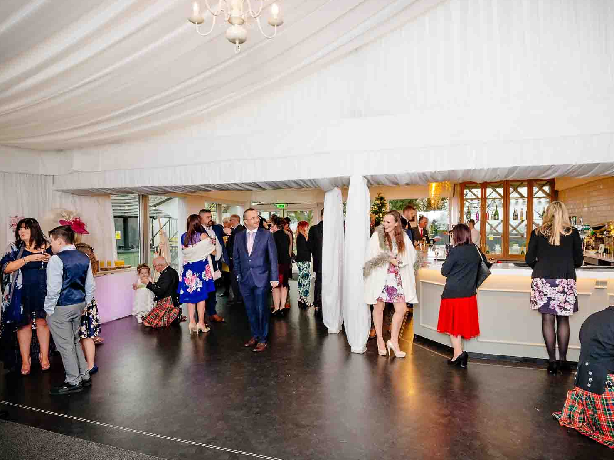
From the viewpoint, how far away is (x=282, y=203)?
13.3 metres

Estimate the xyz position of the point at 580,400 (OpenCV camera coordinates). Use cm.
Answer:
(213, 133, 292)

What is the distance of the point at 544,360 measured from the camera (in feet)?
14.5

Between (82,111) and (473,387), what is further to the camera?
(82,111)

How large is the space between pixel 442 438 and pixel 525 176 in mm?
3061

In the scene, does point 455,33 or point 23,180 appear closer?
point 455,33

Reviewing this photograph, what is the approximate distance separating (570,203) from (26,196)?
1139 cm

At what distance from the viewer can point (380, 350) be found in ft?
15.7

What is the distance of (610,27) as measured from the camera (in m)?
3.93

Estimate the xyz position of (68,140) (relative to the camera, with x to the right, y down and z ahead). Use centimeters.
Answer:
(-340, -128, 581)

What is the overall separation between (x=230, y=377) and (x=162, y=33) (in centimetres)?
334

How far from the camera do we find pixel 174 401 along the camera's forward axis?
12.0 feet

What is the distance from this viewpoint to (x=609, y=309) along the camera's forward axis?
109 inches

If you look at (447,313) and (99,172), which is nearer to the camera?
(447,313)

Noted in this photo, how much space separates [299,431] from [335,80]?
407 cm

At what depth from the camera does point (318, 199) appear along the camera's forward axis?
13.1 metres

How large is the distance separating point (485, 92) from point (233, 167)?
330 centimetres

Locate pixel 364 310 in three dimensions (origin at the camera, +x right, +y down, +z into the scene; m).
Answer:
(0.73, 1.02, 4.87)

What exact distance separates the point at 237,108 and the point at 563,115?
394cm

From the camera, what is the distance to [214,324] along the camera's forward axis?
6.41 m

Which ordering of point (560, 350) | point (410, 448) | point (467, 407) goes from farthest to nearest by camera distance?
point (560, 350) → point (467, 407) → point (410, 448)

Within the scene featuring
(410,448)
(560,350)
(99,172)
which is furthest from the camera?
(99,172)

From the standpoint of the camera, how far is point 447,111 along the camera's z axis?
14.5 feet
